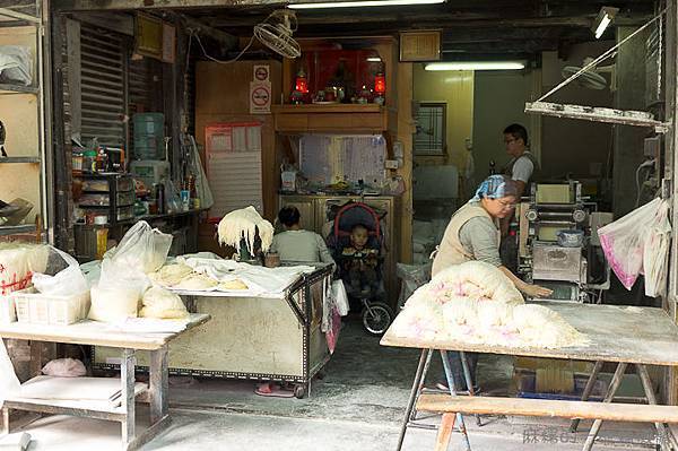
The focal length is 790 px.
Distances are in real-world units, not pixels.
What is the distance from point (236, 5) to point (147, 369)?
3.00 metres

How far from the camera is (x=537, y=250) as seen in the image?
22.0ft

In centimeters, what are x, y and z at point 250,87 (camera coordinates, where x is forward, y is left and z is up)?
(956, 108, 167)

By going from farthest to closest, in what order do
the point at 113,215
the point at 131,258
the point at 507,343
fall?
the point at 113,215 → the point at 131,258 → the point at 507,343

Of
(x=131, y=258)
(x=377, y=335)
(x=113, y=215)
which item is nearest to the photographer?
(x=131, y=258)

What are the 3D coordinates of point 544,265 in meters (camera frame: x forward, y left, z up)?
(6.69, -1.74, -0.34)

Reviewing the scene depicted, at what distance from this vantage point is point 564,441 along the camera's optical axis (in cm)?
540

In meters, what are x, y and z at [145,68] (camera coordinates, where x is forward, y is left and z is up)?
(8.84, 2.18, 1.76)

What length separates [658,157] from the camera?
21.7 ft

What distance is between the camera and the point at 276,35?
24.3 feet

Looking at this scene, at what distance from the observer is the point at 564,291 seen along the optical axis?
22.0 ft

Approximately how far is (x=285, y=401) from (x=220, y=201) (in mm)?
4122

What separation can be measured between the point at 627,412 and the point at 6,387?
3968mm

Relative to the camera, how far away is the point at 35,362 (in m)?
5.98

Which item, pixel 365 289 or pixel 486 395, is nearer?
pixel 486 395

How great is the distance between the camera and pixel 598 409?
4145mm

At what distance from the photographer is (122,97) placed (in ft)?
27.3

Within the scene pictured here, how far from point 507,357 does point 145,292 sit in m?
3.90

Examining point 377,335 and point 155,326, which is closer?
point 155,326

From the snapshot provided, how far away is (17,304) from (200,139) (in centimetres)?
479

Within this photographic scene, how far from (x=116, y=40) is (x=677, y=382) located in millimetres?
6200

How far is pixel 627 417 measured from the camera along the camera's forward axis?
4.09m
